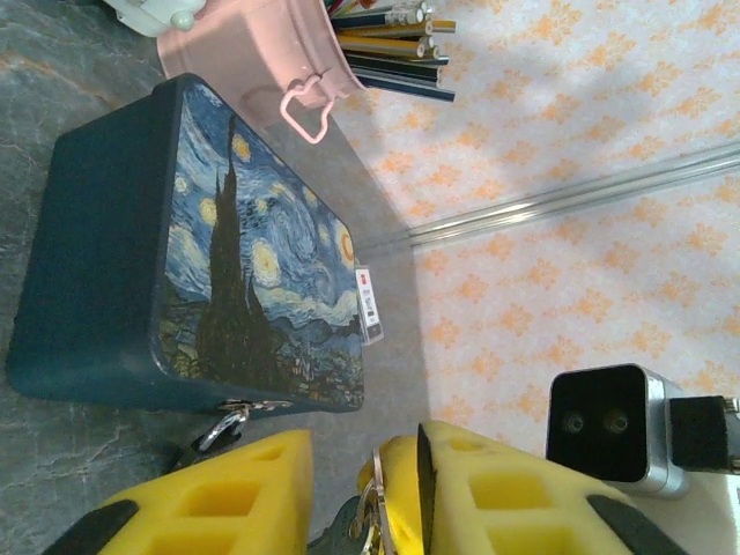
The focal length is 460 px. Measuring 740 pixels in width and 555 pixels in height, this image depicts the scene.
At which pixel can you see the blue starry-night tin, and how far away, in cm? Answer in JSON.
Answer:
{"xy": [231, 254], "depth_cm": 18.8}

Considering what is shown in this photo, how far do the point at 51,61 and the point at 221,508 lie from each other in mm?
235

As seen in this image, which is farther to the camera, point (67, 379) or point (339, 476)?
point (339, 476)

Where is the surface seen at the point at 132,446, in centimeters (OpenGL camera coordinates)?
(-10.8, -7.9, -21.0)

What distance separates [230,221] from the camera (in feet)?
0.630

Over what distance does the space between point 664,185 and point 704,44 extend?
9.92 inches

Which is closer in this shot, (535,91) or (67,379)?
(67,379)

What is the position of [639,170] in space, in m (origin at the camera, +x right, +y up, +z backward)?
(0.465, 0.182, -0.760)

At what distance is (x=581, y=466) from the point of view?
16.4 cm

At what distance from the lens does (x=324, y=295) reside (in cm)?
26.4

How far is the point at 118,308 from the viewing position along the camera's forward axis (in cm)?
15.1

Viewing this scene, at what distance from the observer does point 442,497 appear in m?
0.067

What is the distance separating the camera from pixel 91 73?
0.235m

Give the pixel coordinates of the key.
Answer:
(380, 508)

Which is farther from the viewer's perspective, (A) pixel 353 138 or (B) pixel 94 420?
(A) pixel 353 138

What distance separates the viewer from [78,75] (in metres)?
0.227

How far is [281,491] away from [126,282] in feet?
0.375

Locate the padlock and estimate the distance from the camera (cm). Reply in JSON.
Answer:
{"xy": [224, 430], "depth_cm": 21.6}

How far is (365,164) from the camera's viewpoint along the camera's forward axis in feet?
2.345

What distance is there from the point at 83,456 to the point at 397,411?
1.404 feet
